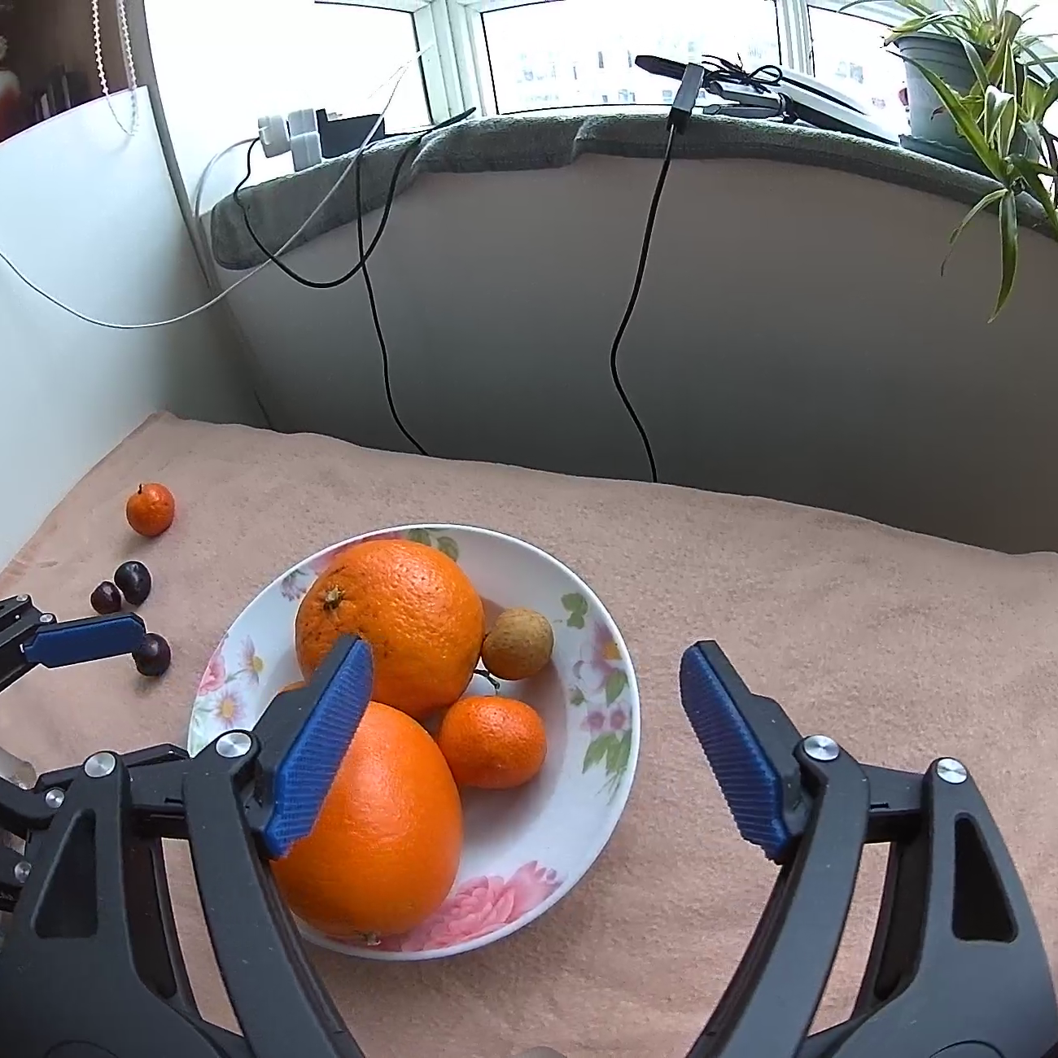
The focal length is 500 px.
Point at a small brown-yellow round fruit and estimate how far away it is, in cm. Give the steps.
Pixel: (521, 640)
Endpoints: (499, 678), (539, 612)
Size in the image = sqrt((539 - 499)**2 + (678 - 612)**2) = 77 px
True size ~ 2.8 cm
Distance from the camera = focal length * true size / size in the image = 500 * 2.8 / 77 = 18.2 cm
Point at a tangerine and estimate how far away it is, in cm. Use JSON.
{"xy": [404, 596], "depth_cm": 16.1}
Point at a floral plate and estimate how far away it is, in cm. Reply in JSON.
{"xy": [535, 839], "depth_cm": 13.5}
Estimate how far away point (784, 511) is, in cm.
24.0
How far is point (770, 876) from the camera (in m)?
0.124
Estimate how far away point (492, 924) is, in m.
0.108
